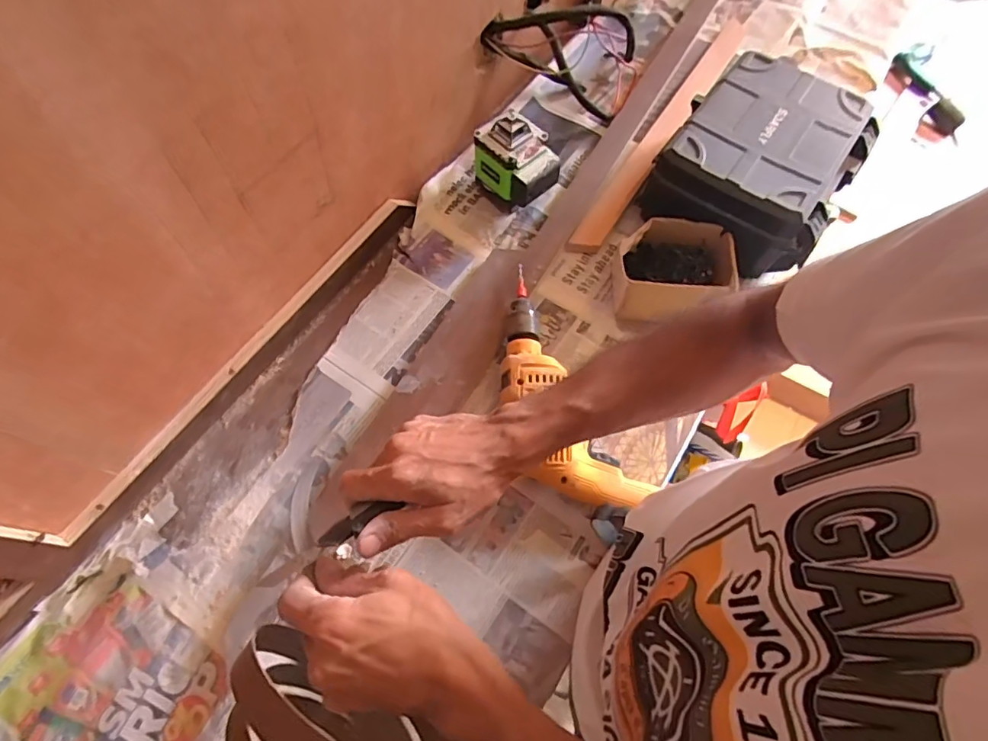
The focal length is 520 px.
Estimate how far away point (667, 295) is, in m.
0.657
